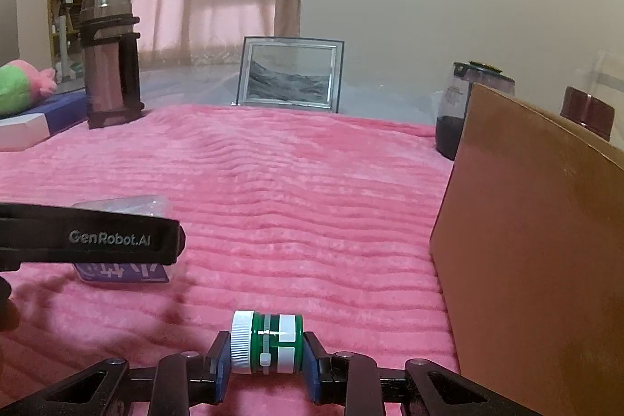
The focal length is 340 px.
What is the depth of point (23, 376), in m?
0.155
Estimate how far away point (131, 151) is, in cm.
43.7
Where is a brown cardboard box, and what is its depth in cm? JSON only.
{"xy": [531, 237], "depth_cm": 10.5}
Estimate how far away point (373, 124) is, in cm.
55.2
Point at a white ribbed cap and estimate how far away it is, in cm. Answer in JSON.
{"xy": [242, 318], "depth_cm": 14.2}
